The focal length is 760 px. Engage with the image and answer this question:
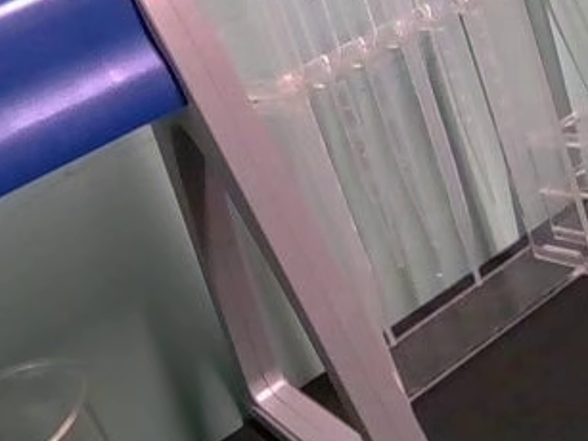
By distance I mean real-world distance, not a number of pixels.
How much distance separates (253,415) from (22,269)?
6.69 inches

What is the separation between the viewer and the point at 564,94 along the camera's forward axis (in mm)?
622

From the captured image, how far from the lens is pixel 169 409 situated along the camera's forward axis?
49.7 cm

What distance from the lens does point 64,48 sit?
0.277m

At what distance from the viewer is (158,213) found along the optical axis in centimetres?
47.3

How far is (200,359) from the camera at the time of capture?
0.503 metres

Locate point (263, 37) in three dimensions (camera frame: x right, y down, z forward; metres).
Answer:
(-0.020, -0.122, 0.496)

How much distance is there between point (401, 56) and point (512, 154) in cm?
11.6

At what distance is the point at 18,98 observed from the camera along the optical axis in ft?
0.887

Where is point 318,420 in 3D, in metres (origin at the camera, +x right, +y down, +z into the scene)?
(0.013, 0.112, 0.444)

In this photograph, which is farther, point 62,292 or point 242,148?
point 62,292

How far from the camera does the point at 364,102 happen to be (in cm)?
52.4

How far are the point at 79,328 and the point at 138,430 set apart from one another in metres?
0.080

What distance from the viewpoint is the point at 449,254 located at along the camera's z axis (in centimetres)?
56.6

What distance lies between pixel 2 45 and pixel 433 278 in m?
0.375

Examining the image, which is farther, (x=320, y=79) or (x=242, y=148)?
(x=320, y=79)

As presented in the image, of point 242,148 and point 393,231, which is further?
point 393,231

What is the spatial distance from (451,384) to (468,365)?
18 millimetres

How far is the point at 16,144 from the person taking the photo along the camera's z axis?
0.889 ft

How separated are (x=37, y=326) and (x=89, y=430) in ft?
0.410

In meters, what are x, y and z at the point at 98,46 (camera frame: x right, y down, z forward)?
(-0.076, -0.067, 0.283)
